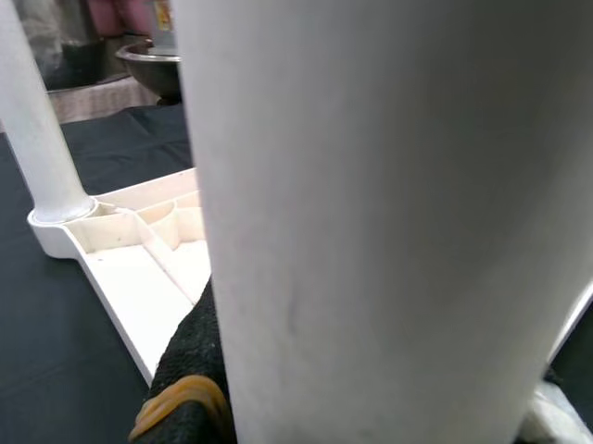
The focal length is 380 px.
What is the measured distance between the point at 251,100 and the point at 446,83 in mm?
22

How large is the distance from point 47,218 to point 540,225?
1.008ft

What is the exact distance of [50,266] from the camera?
27.5cm

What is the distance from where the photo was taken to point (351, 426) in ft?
0.201

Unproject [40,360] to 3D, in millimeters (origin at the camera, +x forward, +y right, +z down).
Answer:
(203, -139, 75)

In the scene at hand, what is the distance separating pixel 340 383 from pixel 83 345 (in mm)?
205

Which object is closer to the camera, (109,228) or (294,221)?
(294,221)

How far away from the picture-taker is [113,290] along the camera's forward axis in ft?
0.769

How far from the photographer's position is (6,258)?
0.929 feet

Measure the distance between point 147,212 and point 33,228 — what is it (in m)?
0.079

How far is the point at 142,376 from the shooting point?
193mm

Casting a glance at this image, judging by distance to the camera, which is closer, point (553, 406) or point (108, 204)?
point (553, 406)

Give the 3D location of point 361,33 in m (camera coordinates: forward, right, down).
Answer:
(0.040, 0.007, -0.020)

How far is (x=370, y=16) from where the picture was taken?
38 mm

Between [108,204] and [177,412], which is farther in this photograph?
[108,204]

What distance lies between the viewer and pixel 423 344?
0.176 feet

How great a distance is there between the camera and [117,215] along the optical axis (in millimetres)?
272
